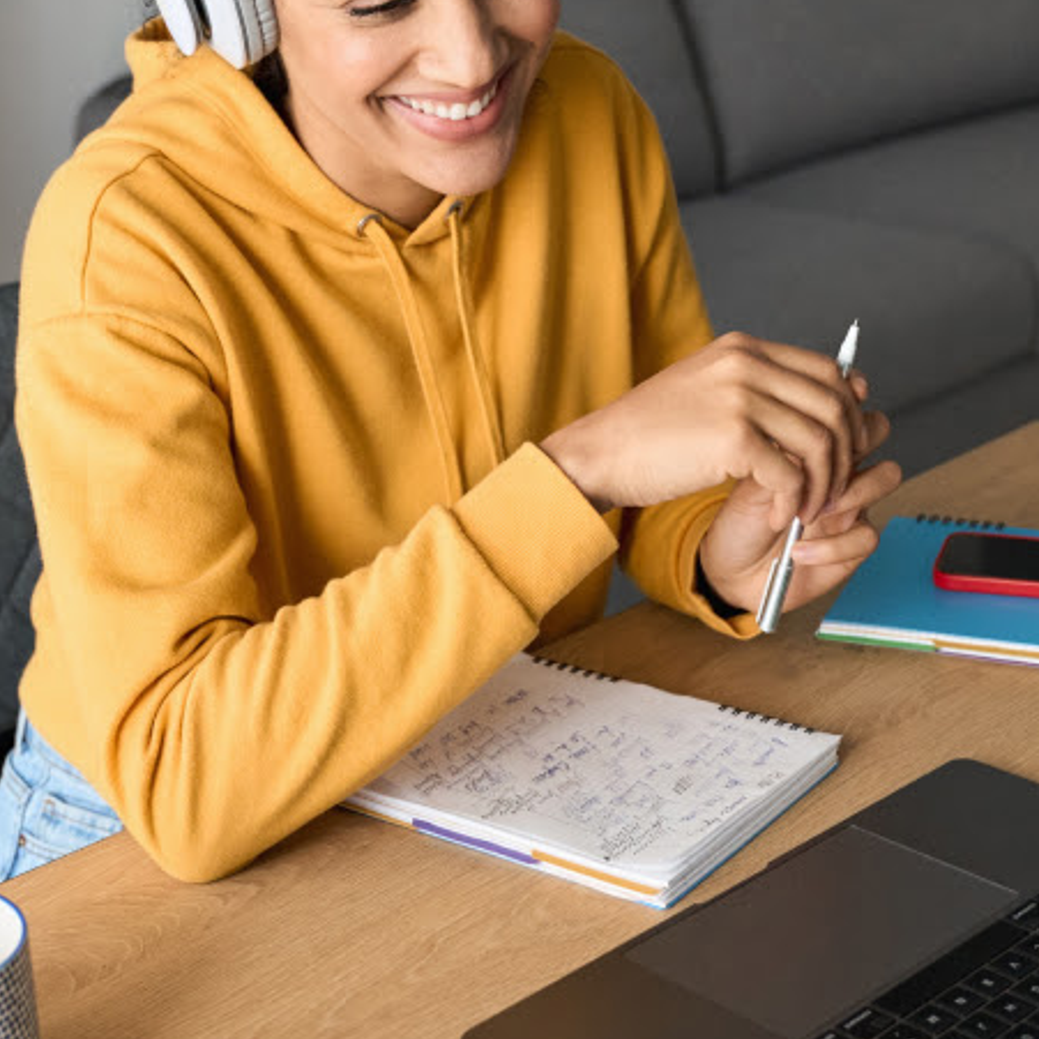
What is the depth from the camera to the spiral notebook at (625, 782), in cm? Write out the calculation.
Edges: (349, 804), (838, 739)
Real size across the line of sight ~ 24.7 cm
Size in the image = sqrt((838 - 349)**2 + (804 - 739)**2) = 493 px
Focal length ~ 1970 px
Depth = focal length * real size / size in the image = 1970 * 24.7 / 493 = 98.7 cm
